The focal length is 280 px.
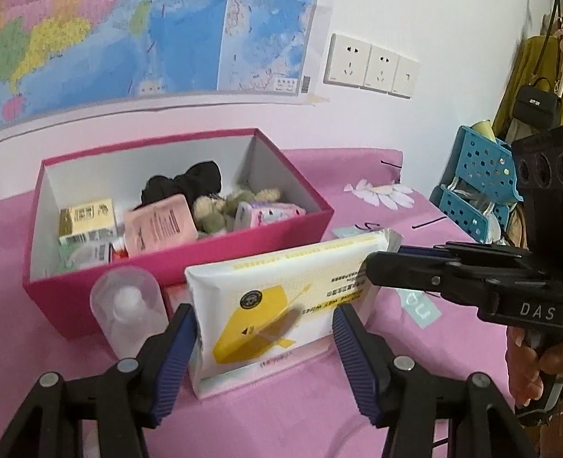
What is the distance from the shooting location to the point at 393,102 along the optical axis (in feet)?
1.687

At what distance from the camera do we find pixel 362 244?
0.145 metres

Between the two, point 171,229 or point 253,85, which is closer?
point 171,229

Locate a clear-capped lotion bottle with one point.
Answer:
(128,308)

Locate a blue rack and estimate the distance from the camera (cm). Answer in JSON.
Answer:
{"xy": [477, 192], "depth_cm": 74.4}

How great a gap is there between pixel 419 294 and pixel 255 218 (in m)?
0.239

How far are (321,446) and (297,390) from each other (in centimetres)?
5.6

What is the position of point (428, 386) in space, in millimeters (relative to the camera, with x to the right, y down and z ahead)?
(43, 44, 63)

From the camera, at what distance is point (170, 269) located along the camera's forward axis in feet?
0.673

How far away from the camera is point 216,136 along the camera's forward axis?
13.39 inches

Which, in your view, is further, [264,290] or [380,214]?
[380,214]

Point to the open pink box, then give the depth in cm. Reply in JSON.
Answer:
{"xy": [178, 276], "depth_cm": 21.6}

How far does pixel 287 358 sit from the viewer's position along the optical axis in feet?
0.682

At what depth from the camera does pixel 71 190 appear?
0.889 feet

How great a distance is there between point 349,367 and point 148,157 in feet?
1.033

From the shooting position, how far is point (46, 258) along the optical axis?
0.640 ft

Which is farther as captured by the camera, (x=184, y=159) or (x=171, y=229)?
(x=184, y=159)

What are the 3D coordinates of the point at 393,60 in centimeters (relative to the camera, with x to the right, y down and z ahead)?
(21.7, -32.0, 43.9)

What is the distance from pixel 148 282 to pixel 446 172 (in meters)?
0.954

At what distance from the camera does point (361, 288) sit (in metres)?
0.162
